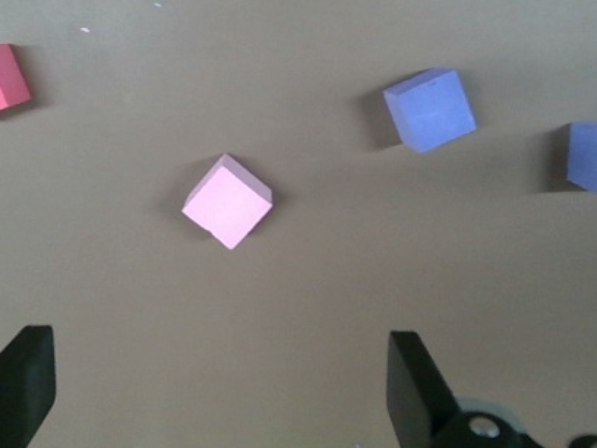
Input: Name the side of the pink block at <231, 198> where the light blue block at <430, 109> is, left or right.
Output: right
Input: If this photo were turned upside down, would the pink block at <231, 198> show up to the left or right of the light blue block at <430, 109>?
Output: right
